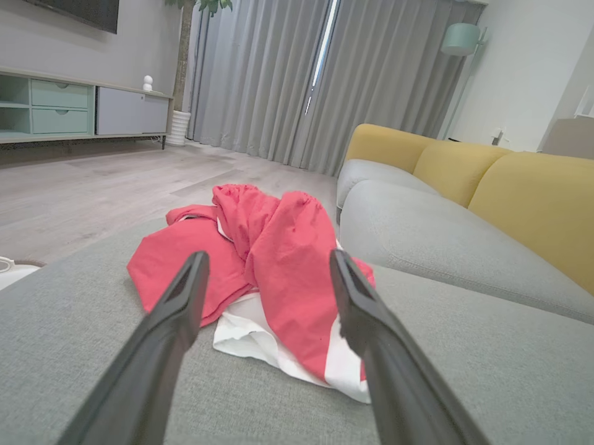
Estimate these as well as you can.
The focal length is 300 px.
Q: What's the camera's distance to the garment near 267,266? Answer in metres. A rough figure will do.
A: About 0.3 m.
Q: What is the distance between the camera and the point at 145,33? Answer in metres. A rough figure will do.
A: The depth is 2.6 m.
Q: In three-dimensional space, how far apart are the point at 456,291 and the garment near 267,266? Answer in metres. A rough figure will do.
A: 0.3 m
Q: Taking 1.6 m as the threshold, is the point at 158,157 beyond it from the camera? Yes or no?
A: yes
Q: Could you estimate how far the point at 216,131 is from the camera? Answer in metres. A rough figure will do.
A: That's 3.8 m.
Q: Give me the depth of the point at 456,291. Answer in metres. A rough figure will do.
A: That's 0.5 m.
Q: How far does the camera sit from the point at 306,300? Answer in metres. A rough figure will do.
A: Somewhere near 0.3 m.
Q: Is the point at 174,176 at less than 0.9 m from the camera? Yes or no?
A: no
